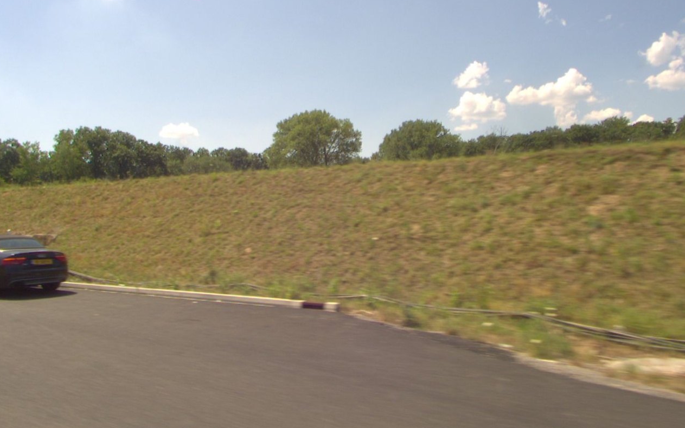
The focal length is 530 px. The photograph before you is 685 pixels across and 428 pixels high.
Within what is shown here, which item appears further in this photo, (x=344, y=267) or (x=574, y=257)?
(x=344, y=267)

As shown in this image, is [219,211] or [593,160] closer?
[593,160]

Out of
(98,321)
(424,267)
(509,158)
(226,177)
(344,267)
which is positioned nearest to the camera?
(98,321)

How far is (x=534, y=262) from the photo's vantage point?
10.2m

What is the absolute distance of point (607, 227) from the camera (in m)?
10.5

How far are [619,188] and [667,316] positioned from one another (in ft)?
12.7

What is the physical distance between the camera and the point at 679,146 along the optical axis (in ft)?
39.5

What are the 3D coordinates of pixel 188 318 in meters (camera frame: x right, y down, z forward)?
(-2.65, 1.72, 8.95)

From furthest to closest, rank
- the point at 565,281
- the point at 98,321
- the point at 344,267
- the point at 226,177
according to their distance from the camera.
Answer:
1. the point at 226,177
2. the point at 344,267
3. the point at 565,281
4. the point at 98,321

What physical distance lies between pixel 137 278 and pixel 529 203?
999 centimetres

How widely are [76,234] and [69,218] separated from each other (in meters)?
1.72

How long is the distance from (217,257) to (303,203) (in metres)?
2.82

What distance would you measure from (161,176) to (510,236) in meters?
14.4

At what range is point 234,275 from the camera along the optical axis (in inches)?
511

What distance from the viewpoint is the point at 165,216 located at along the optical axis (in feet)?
56.7

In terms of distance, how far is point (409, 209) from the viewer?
13.2 metres

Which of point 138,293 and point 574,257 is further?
point 138,293

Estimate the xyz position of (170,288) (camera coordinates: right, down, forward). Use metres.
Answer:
(-4.18, 1.74, 12.55)

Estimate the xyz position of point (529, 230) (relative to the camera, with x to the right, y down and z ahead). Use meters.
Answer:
(3.74, 0.33, 11.05)

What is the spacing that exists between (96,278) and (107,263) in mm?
1243

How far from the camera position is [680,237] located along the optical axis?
31.7 feet

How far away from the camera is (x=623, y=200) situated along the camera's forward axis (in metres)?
11.1

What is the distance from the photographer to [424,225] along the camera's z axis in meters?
12.3
